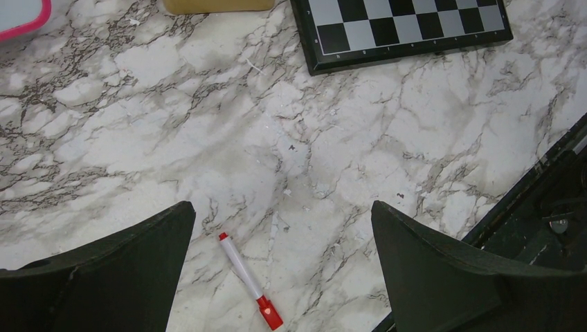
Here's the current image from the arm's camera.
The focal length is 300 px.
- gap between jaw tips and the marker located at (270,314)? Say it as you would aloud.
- seven inches
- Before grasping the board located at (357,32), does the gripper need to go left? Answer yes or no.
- no
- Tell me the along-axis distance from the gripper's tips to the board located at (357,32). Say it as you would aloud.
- ten inches
